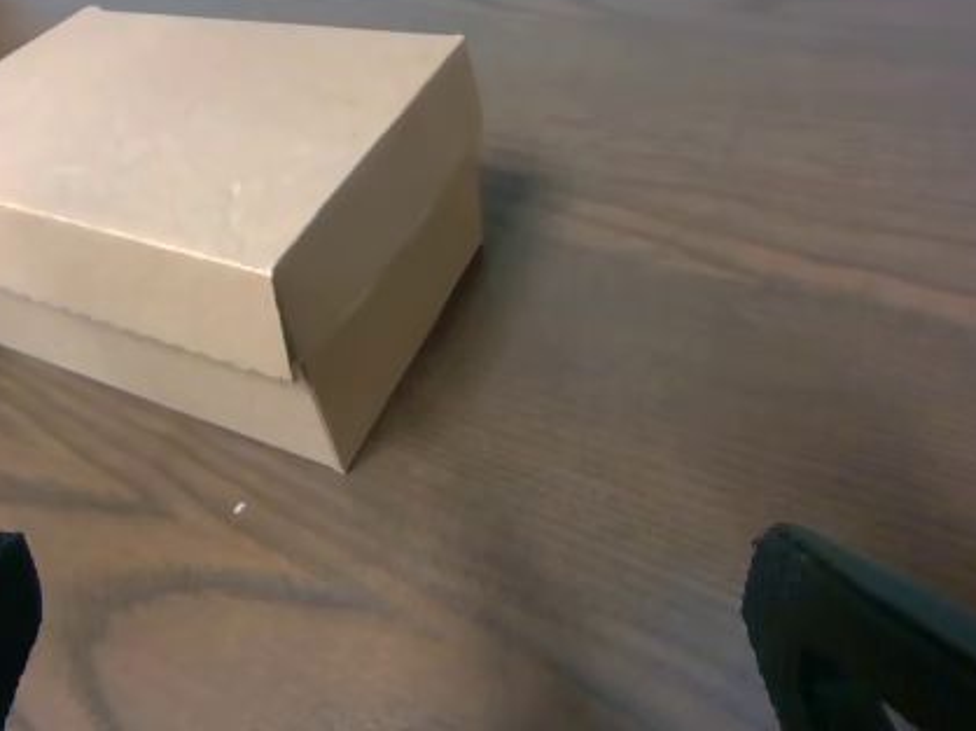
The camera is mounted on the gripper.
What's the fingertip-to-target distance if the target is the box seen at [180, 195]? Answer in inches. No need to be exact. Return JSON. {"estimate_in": 6}
